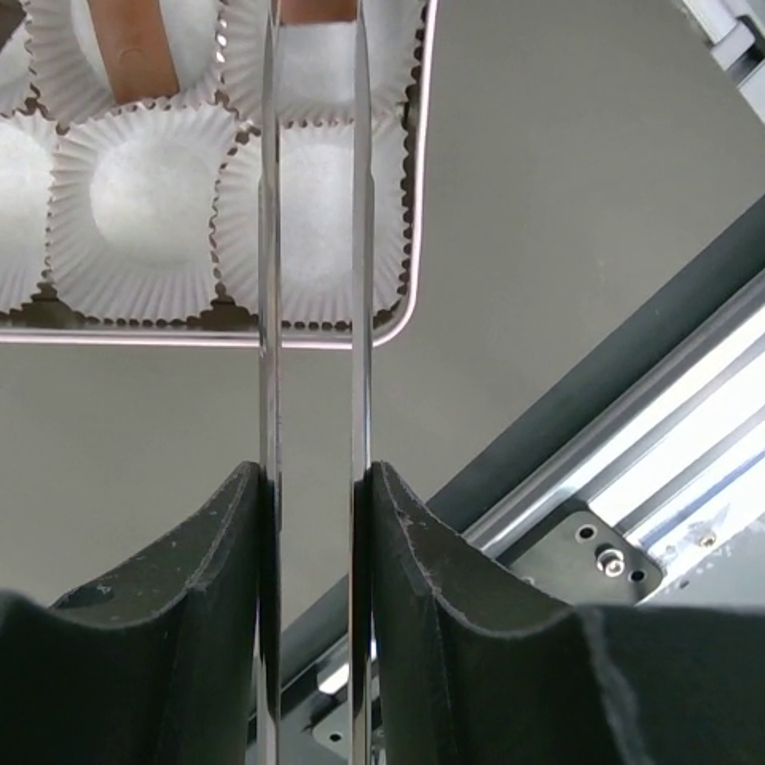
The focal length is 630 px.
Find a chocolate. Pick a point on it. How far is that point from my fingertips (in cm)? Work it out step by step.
Where the fingertips would meet: pixel (317, 472), depth ≈ 14.9 cm
Chocolate: pixel (129, 27), depth ≈ 19.4 cm
Forward = object depth - fingertip depth = 19.4 - 14.9 = 4.5 cm
Right of the fingertips ≈ -6.0 cm
Down from the fingertips ≈ -13.3 cm
Total distance = √(forward² + right² + down²) = √(4.5² + (-6.0)² + (-13.3)²) = 15.3 cm
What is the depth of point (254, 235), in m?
0.222
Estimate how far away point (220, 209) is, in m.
0.210
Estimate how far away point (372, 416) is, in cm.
27.8
